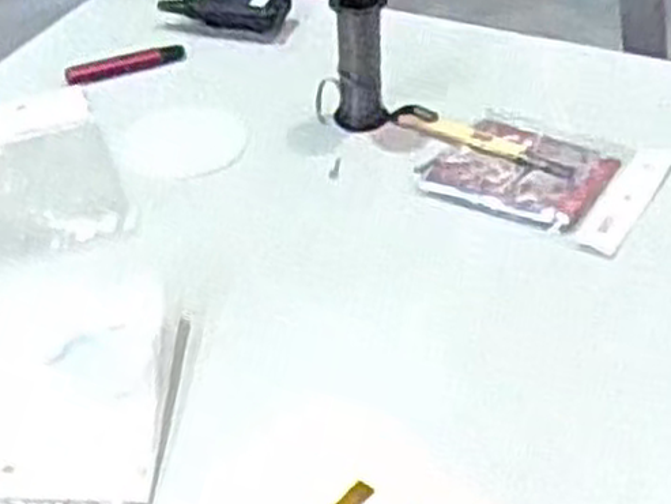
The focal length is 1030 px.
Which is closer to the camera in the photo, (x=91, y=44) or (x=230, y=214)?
(x=230, y=214)

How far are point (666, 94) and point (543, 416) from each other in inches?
16.04

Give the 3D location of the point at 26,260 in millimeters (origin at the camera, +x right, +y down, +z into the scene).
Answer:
(-247, 7, 813)

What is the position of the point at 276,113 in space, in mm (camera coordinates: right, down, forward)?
(-55, -128, 961)

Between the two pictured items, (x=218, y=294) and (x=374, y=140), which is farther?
(x=374, y=140)

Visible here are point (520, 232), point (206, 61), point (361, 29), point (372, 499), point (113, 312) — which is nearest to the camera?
point (372, 499)

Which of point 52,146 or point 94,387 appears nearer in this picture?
point 94,387

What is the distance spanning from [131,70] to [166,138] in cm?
13.3

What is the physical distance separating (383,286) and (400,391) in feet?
0.334

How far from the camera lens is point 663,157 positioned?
0.892 meters

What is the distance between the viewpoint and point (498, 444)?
0.665m

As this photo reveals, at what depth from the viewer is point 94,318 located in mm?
720

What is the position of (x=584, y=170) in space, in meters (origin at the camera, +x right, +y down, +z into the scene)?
(0.208, -0.067, 0.880)

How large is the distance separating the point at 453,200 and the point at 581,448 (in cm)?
26.1

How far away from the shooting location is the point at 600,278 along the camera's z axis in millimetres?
781

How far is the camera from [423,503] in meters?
0.626

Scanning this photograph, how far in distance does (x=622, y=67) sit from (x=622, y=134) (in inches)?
4.53

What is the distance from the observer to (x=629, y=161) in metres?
0.892

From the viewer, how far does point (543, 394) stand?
2.300 feet

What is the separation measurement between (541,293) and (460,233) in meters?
0.086

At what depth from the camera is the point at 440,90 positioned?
0.969 m

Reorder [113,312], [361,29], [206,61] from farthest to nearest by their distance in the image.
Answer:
[206,61], [361,29], [113,312]

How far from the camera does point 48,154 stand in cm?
93.5
